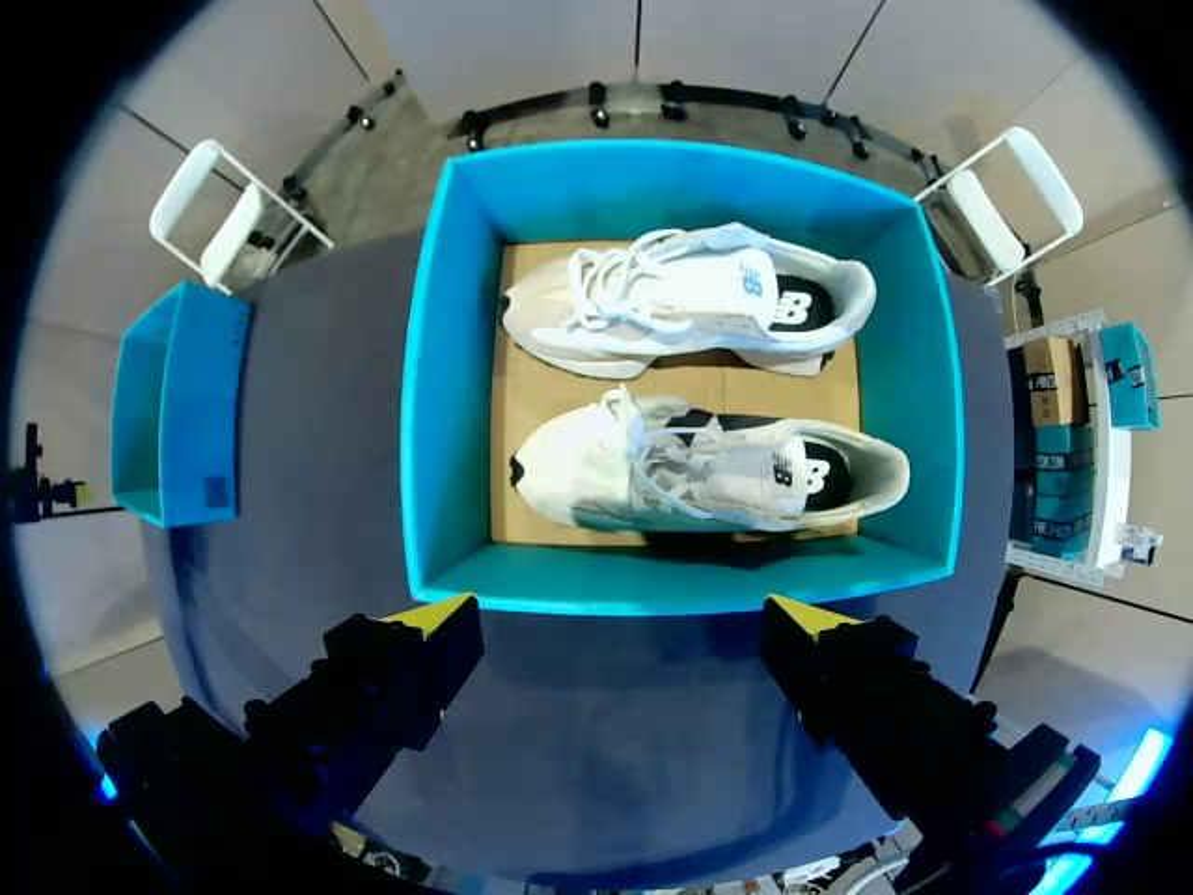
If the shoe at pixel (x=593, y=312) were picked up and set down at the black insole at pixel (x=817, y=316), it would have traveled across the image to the right.
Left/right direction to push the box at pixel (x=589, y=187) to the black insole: right.
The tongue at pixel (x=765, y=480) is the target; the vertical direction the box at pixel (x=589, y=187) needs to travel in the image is down.
